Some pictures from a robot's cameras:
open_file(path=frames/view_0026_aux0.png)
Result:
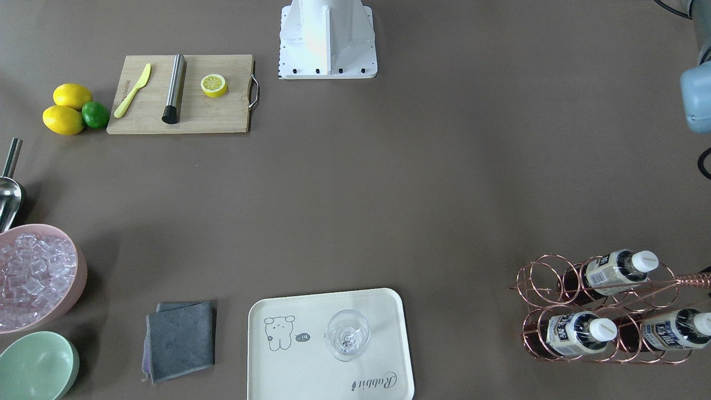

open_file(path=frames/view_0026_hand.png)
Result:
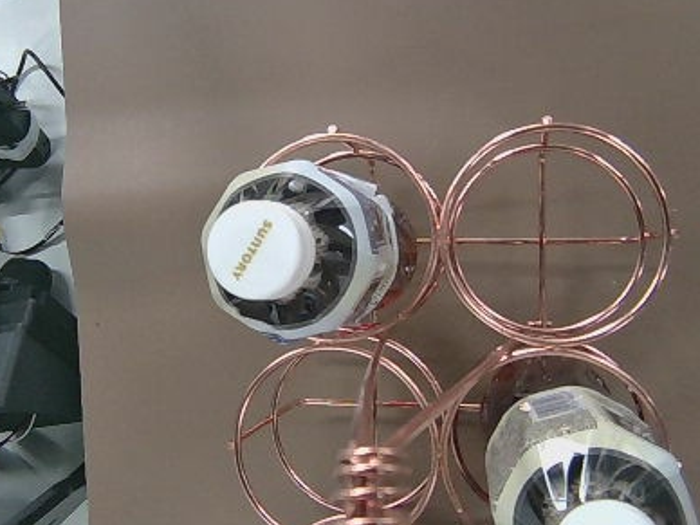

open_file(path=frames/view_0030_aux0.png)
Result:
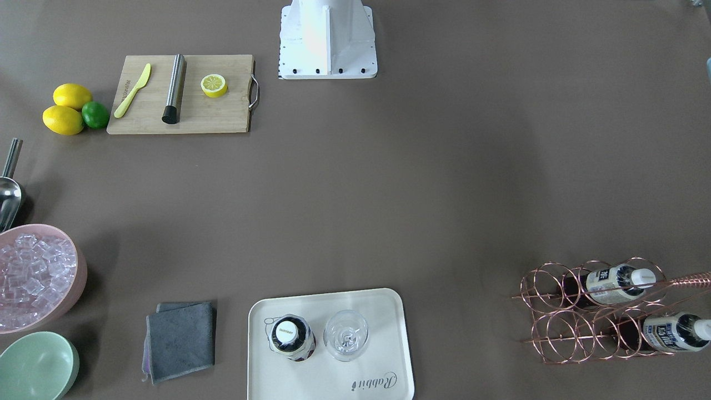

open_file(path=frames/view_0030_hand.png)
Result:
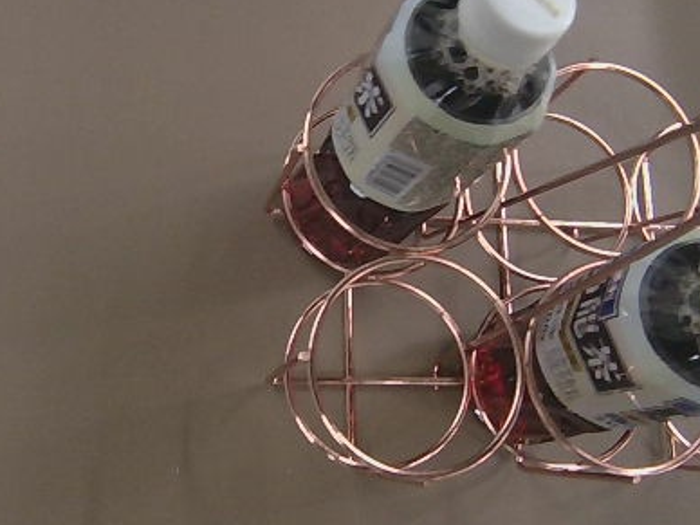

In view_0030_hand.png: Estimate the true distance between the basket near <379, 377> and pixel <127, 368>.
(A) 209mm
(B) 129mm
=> (B)
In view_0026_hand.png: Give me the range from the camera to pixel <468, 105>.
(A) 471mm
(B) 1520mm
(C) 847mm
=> (A)
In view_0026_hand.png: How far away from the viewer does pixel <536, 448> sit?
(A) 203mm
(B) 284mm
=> (B)
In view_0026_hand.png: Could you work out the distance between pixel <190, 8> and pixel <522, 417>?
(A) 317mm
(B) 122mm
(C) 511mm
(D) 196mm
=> (A)
